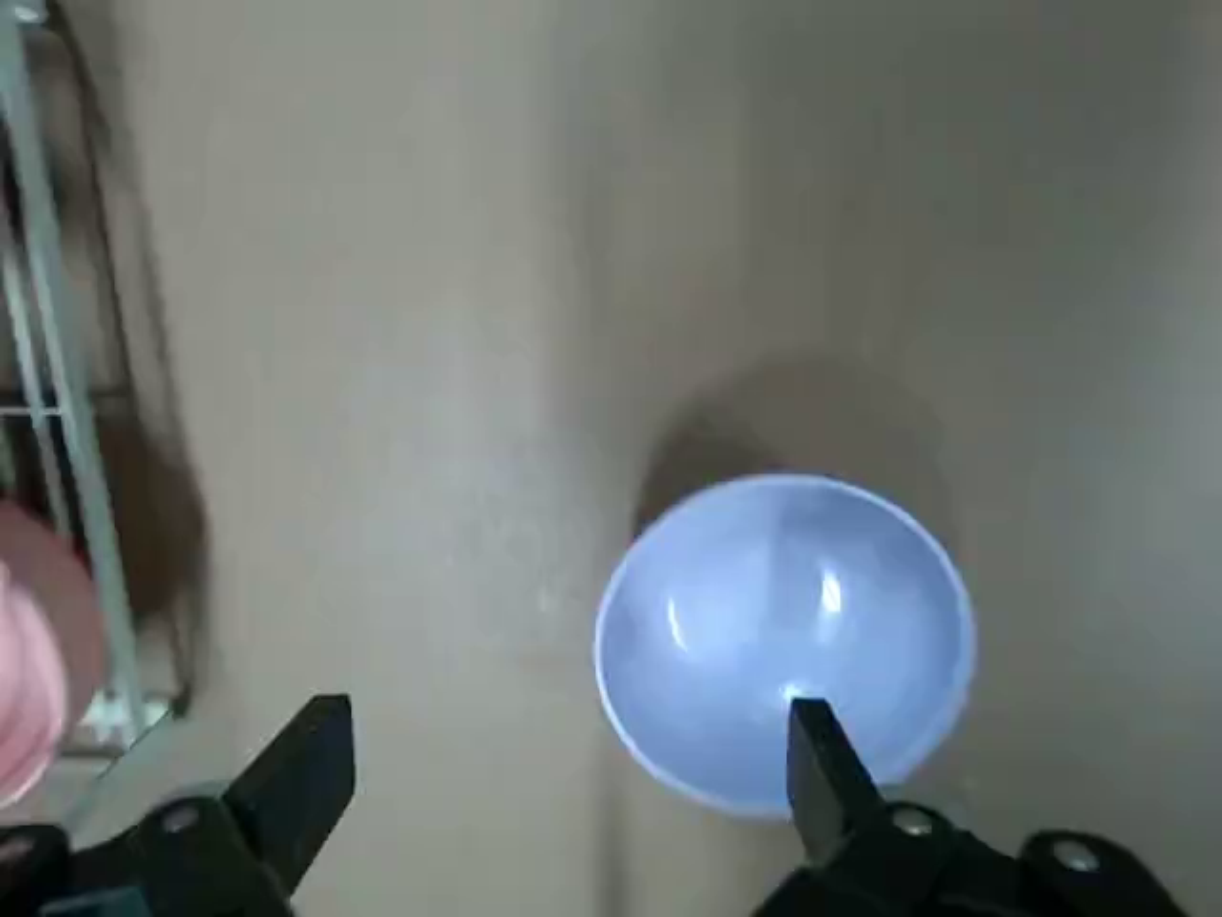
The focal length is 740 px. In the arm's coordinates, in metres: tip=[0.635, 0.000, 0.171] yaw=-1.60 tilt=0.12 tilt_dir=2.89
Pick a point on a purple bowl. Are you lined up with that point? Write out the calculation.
Purple bowl: at (783, 640)
Where the gripper would land: (610, 501)
Gap right in the picture ~ 0.071 m
Gap up in the picture ~ -0.054 m
Picture right, in the arm's axes = (cos(yaw), sin(yaw)) = (cos(-1.60), sin(-1.60)) = (-0.029, -1.000)
Picture up, in the arm's axes = (-sin(yaw), cos(yaw)) = (1.000, -0.029)
Move = gap right * picture right + gap up * picture up = 0.071 * (-0.029, -1.000) + (-0.054) * (1.000, -0.029) = (-0.056, -0.069) m
New position = tip + move = (0.635, 0.000) + (-0.056, -0.069) = (0.579, -0.069) m
Length of the move = sqrt((-0.056)**2 + (-0.069)**2) = 0.089 m
Lined up (within 0.02 m)? 0.089 >= 0.02, so no
